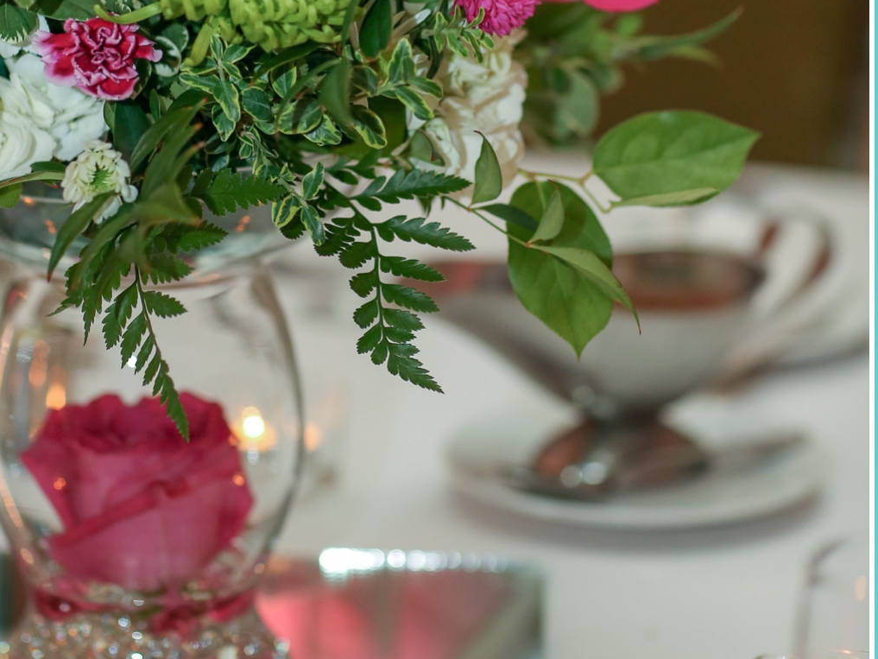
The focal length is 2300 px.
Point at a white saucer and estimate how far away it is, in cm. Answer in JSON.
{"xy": [639, 505], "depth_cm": 107.1}
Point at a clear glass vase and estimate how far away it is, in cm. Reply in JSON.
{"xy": [142, 515], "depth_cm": 87.5}
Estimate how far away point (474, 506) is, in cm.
109.9
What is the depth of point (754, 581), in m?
1.032
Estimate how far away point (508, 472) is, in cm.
110.6
